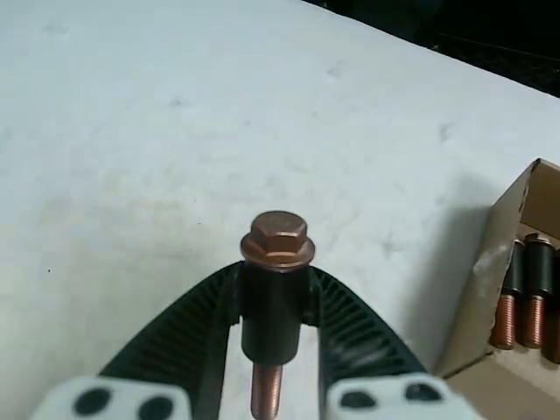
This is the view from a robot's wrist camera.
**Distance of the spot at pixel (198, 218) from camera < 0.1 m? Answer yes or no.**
No.

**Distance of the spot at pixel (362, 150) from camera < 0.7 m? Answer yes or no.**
Yes.

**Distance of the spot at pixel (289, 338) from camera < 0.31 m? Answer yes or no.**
Yes.

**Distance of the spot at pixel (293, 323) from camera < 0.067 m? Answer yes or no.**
No.

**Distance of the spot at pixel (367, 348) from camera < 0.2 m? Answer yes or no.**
Yes.

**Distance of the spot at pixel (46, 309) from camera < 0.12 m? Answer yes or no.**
No.

